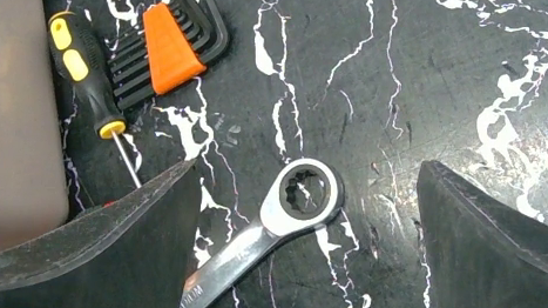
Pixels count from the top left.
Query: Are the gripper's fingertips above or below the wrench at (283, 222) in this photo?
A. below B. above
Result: B
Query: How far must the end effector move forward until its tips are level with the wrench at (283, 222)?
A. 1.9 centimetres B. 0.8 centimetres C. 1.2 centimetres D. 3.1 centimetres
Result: D
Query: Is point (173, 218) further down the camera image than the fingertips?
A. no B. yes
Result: B
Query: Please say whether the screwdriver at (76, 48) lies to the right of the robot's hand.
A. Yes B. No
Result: B
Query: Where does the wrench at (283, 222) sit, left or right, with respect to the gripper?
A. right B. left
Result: B
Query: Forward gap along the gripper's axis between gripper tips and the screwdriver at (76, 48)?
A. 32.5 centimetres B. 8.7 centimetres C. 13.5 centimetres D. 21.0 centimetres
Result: C
